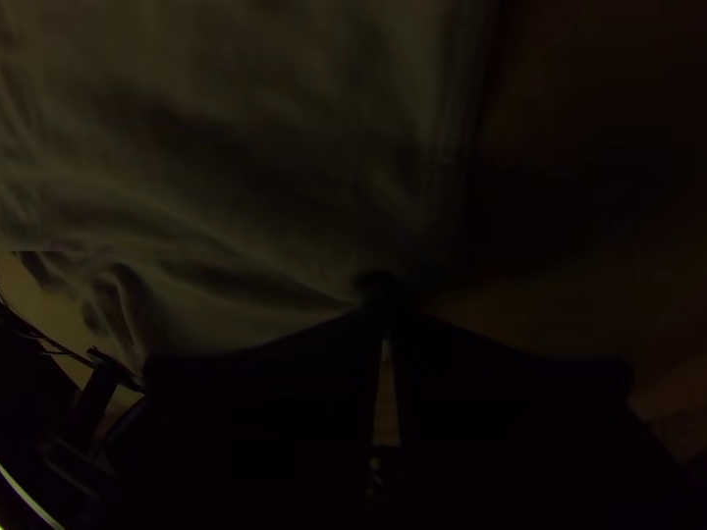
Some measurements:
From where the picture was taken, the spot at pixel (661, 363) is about 0.134 meters away.
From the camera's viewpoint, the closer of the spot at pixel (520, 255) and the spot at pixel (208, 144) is the spot at pixel (208, 144).
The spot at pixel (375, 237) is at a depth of 0.089 meters.
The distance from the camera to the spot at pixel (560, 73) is 0.063 meters.
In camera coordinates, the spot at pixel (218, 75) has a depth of 0.066 meters.
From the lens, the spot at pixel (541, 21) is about 0.055 meters away.
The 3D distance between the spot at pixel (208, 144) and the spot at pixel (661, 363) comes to 0.247 meters.
